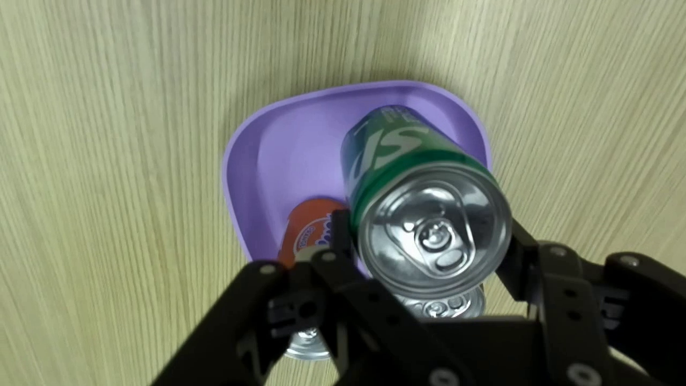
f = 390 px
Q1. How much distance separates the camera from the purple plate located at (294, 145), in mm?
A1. 285 mm

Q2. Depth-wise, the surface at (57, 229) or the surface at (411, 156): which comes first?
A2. the surface at (411, 156)

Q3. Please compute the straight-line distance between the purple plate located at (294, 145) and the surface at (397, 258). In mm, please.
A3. 160 mm

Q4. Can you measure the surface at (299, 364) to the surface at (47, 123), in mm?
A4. 310 mm

